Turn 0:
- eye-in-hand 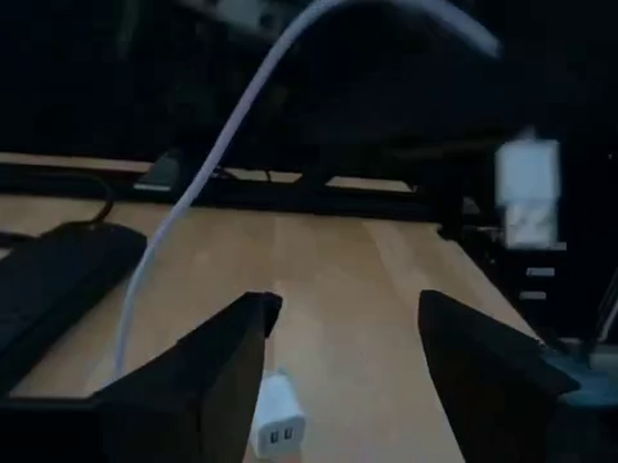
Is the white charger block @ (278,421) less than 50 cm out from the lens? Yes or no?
Yes.
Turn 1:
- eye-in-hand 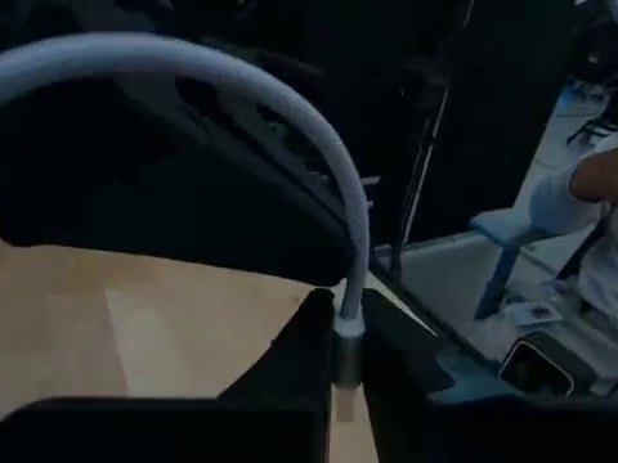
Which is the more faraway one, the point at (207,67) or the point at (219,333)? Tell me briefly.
I think the point at (219,333).
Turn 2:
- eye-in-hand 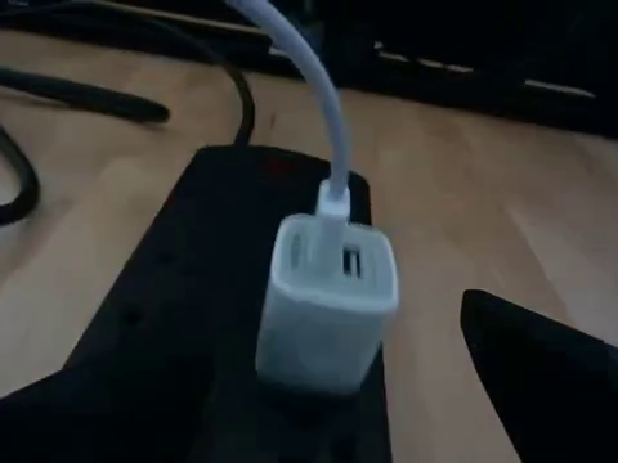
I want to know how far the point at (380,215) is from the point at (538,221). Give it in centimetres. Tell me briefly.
I get 12.1 cm.
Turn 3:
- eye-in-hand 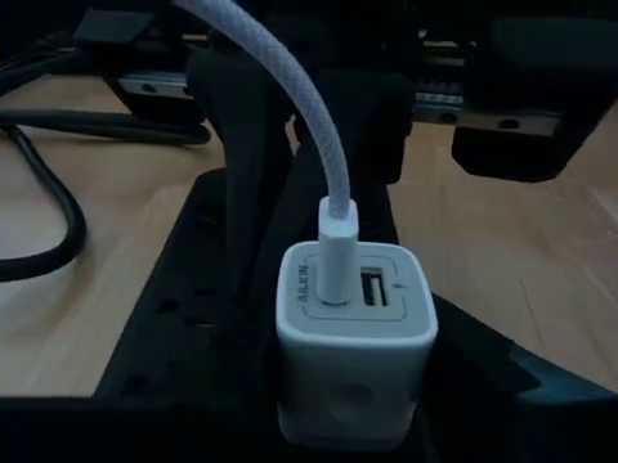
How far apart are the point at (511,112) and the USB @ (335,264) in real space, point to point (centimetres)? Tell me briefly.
It's about 9.2 cm.
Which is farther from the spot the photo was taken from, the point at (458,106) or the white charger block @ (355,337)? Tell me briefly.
the point at (458,106)
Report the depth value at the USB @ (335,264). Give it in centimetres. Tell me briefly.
It's about 8.2 cm away.
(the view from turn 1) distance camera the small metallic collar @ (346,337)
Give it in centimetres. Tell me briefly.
Roughly 8.7 cm.
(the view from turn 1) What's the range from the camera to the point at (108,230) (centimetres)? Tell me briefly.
It's 9.6 cm away.
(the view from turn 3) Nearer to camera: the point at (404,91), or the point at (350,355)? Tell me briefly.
The point at (350,355) is closest.
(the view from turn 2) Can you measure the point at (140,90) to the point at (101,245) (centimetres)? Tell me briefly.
It comes to 20.1 cm.
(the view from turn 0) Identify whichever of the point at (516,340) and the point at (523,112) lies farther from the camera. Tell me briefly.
the point at (523,112)
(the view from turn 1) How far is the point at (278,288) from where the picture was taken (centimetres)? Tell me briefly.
39.5 cm or so.
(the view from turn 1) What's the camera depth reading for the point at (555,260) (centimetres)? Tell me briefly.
That's 97.4 cm.
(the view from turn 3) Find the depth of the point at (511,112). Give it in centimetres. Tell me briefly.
I'd estimate 13.5 cm.
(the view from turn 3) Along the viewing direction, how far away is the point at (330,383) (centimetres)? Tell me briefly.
8.5 cm from the camera.
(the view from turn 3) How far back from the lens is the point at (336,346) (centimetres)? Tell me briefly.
It's roughly 7.9 cm from the lens.
